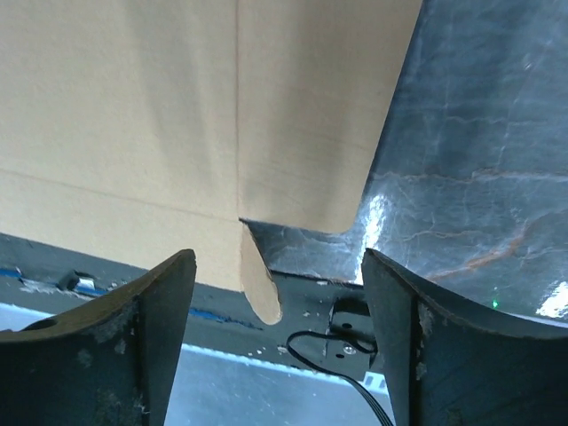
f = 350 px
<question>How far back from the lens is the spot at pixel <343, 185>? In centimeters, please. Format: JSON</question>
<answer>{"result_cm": 15.7}</answer>
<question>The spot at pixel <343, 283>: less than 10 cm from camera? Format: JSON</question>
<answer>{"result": false}</answer>
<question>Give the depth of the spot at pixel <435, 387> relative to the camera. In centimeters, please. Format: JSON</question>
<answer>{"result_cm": 8.0}</answer>
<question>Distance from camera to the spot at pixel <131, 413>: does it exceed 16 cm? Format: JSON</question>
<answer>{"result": false}</answer>
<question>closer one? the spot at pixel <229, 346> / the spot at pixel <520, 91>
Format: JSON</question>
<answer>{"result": "spot at pixel <520, 91>"}</answer>
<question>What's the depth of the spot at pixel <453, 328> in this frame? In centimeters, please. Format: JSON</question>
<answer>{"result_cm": 7.1}</answer>
